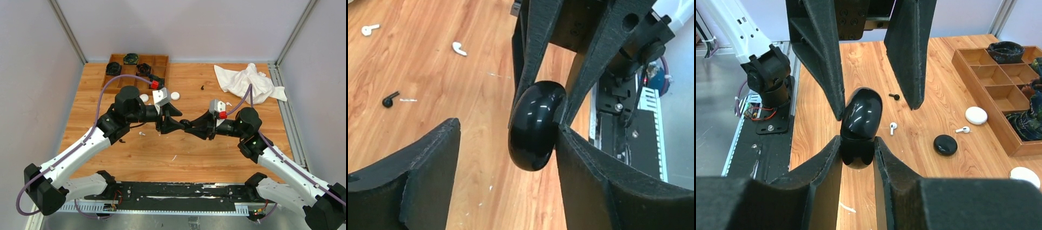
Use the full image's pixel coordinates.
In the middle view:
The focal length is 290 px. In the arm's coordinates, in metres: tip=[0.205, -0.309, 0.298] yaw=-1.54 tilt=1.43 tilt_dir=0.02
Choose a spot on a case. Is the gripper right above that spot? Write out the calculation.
Case: pixel (536, 125)
Going straight down, the gripper lands at: (485, 214)
Gap right in the picture ≈ 0.014 m
Gap up in the picture ≈ -0.004 m
Picture right, in the arm's axes = (cos(yaw), sin(yaw)) = (cos(-1.54), sin(-1.54)) = (0.031, -1.000)
Picture up, in the arm's axes = (-sin(yaw), cos(yaw)) = (1.000, 0.031)
Move = gap right × picture right + gap up × picture up = 0.014 × (0.031, -1.000) + (-0.004) × (1.000, 0.031) = (-0.004, -0.014) m
New position = tip + move = (0.205, -0.309) + (-0.004, -0.014) = (0.201, -0.323) m
Distance to move = √((-0.004)² + (-0.014)²) = 0.015 m
Lined up (within 0.02 m)? 0.015 < 0.02, so yes
